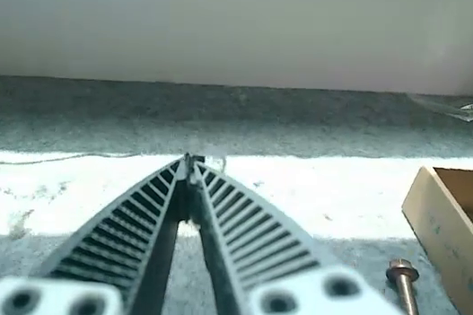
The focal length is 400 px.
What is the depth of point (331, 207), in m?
0.34
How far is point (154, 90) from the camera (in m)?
0.47
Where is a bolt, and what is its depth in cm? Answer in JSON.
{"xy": [401, 273], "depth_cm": 27.3}
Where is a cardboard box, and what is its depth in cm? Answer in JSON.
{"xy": [451, 207], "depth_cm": 28.1}
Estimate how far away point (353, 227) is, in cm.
32.0
